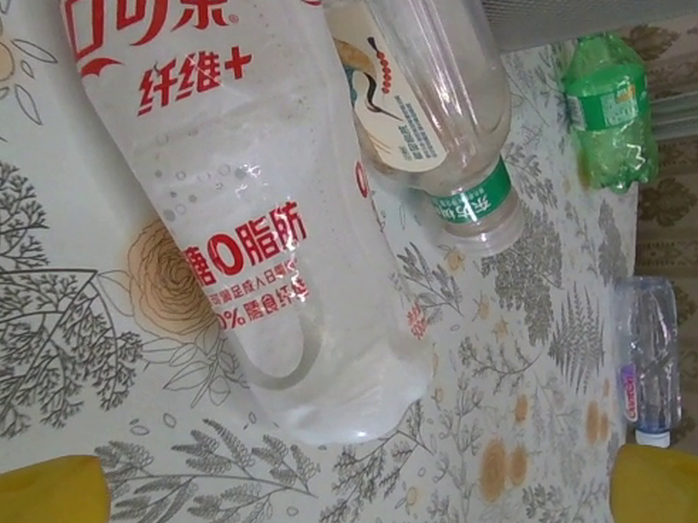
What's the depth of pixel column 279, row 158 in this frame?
It's about 0.153 metres away.

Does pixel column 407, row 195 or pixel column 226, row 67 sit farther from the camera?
Pixel column 407, row 195 is farther.

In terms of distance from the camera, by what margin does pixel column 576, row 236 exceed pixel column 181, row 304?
0.320 metres.

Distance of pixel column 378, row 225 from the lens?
Its depth is about 0.194 metres.

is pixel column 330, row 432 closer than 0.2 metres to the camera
Yes.

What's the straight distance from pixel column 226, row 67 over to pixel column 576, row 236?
roughly 0.425 metres

